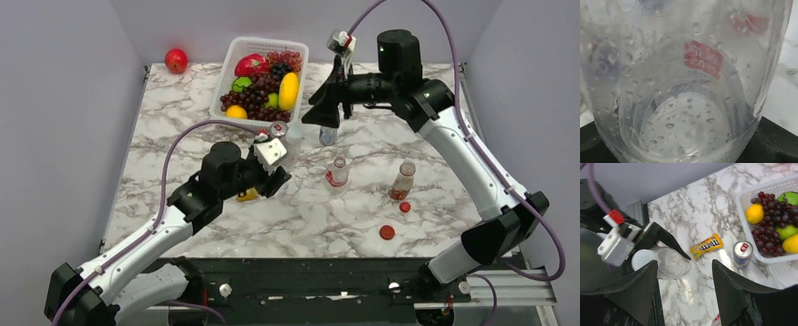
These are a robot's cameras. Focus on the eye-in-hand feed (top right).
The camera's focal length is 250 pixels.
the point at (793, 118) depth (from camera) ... 13 in
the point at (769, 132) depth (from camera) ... 3 in
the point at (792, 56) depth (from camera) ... 14 in
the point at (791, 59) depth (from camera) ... 14 in
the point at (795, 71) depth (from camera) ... 13 in
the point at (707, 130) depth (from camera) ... 3 in
